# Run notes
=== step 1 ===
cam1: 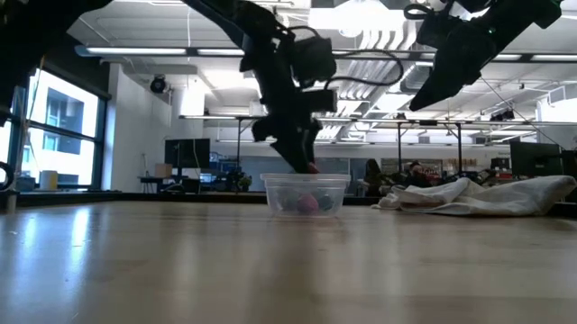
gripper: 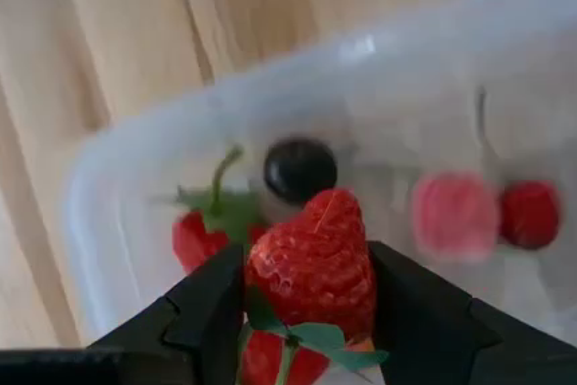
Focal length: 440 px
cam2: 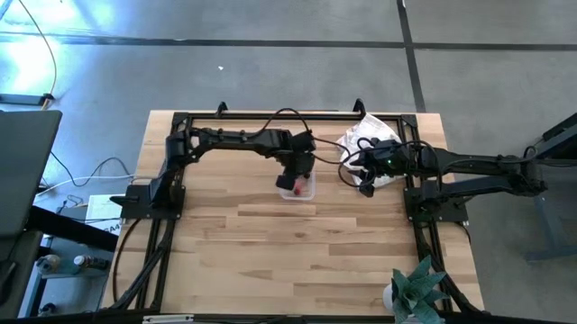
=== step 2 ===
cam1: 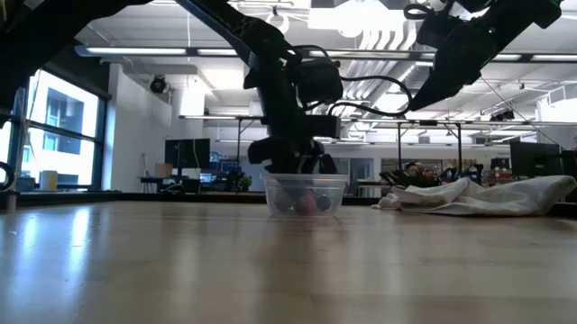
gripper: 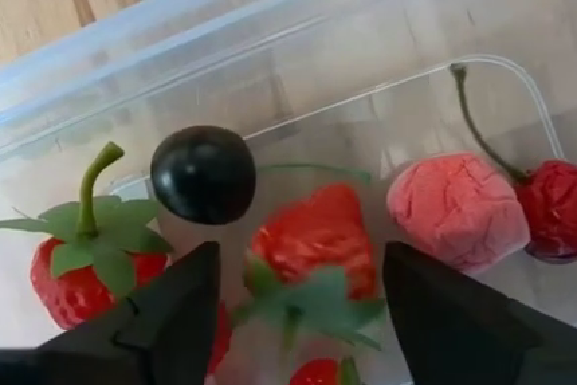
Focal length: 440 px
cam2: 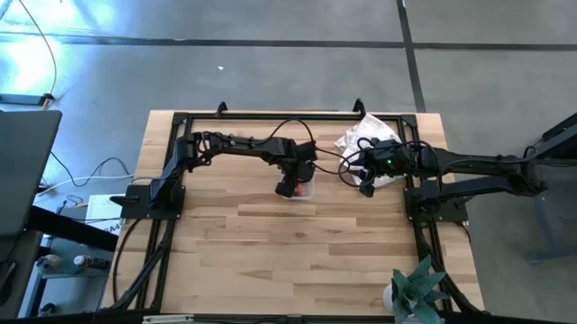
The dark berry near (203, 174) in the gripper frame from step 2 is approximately 2.4 centimetres in width.
